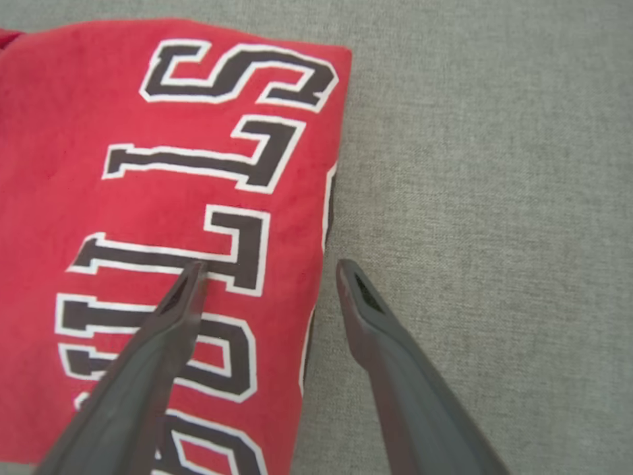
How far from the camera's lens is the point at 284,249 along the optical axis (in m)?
0.105

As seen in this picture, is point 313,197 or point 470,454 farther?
point 313,197

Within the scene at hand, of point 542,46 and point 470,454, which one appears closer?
point 470,454

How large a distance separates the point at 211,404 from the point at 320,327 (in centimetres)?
4.9

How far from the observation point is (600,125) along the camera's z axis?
0.467 ft

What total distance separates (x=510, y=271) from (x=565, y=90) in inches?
3.23

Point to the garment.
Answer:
[57,165]

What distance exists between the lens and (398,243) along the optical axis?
13.3cm

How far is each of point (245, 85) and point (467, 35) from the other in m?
0.106

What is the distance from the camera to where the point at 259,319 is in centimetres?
10.0

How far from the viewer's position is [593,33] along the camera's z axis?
6.11 inches

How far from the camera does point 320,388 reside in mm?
122

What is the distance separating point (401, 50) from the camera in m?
0.154

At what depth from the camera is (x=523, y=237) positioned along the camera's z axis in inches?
5.18

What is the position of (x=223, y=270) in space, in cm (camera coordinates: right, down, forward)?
(-3.0, 1.0, 10.2)

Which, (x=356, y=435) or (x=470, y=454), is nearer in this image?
(x=470, y=454)

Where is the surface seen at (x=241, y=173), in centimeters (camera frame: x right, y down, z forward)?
(-2.5, -2.2, 10.9)

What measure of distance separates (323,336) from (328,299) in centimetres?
1.5
